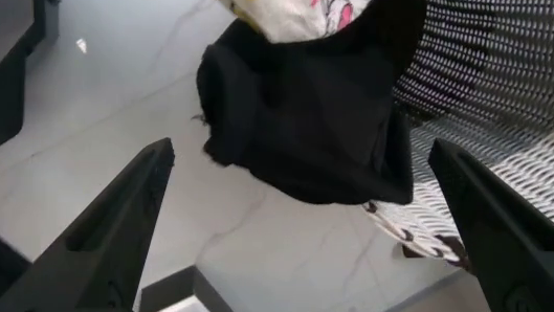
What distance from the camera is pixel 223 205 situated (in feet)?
2.554

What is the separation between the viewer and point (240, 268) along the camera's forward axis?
0.883 metres

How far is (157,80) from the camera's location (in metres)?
0.614

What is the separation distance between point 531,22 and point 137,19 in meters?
0.599

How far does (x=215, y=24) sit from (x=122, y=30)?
0.156 m

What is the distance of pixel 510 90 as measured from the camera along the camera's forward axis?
1.735 feet

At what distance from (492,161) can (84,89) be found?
0.664 m

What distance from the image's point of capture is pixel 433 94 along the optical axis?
0.618 m

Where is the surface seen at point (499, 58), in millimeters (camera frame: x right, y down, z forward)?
(354, -156, 537)

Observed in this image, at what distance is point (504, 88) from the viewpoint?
0.536 m

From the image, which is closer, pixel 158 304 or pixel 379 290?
pixel 158 304

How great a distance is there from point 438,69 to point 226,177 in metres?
0.472

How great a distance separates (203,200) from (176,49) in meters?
0.331

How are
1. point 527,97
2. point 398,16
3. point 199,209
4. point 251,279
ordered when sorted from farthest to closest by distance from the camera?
point 251,279
point 199,209
point 398,16
point 527,97

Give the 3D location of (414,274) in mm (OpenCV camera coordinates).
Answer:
(430, 373, 1060)

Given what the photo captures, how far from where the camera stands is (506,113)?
52.5 centimetres

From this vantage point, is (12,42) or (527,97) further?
(527,97)

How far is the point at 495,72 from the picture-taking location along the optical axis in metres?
0.545

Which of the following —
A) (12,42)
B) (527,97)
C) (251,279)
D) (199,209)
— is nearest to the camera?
(12,42)

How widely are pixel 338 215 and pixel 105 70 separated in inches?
24.30

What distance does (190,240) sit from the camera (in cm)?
80.3

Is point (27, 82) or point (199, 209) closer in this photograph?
point (27, 82)

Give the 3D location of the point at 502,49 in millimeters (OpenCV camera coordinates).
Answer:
(353, -167, 528)
